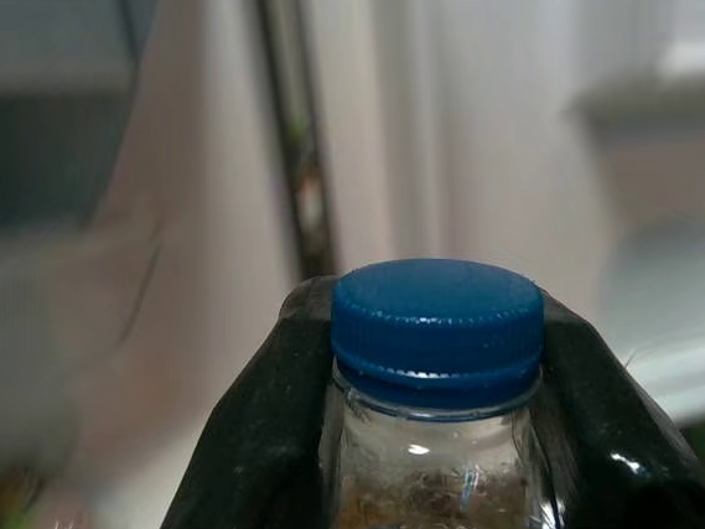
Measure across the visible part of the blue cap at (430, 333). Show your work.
Physical span ≈ 2.7 cm
Endpoints: (332, 329), (541, 338)
Apparent span = √((541 − 332)² + (338 − 329)²) = 209 px
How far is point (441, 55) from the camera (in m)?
0.285
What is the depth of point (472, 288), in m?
0.071
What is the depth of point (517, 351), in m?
0.062
